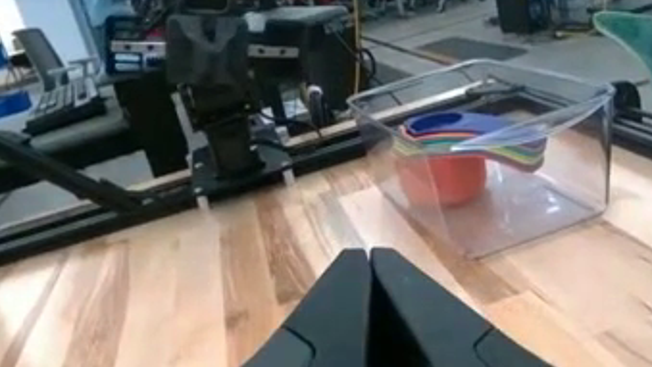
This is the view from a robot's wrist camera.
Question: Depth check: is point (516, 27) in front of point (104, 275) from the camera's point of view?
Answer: no

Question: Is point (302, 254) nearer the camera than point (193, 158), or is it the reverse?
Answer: point (302, 254)

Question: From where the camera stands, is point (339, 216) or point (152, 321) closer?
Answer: point (152, 321)

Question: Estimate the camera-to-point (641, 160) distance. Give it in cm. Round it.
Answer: about 56 cm

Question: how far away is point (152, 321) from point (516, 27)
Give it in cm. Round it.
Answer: about 407 cm

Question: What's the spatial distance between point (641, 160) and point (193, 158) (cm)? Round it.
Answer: about 51 cm

